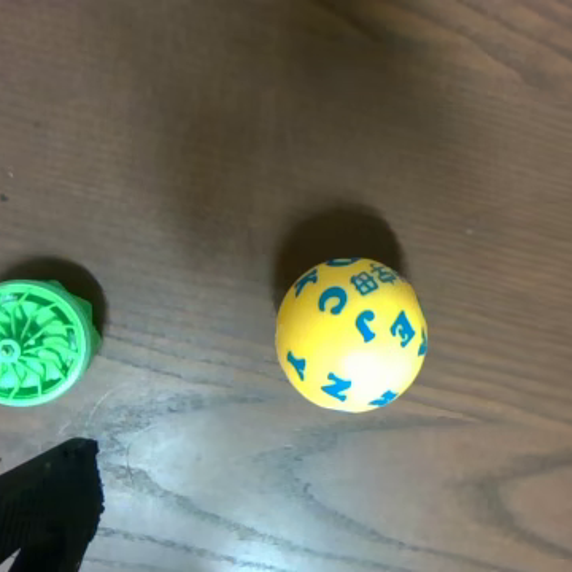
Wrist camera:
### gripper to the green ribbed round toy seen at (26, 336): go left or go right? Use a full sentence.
In this image, the green ribbed round toy seen at (26, 336) sits on the gripper's left.

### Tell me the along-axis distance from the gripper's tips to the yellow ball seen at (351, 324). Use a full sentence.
The approach-axis offset between the TCP and the yellow ball seen at (351, 324) is 9.9 cm.

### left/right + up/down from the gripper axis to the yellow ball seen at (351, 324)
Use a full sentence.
In the gripper's frame, pointing the fingers straight at the yellow ball seen at (351, 324) calls for a shift of 0.6 cm right and 2.7 cm down.

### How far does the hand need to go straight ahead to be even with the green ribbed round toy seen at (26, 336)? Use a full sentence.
The green ribbed round toy seen at (26, 336) lies ahead of the gripper tips, along the gripper axis, by 10.6 cm.

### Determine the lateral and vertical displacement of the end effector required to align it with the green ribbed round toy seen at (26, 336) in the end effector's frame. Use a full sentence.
Aligning the claw with the green ribbed round toy seen at (26, 336) in the gripper frame takes 12.5 cm left and 3.6 cm down.

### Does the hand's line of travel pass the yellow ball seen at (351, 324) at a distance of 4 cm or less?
yes

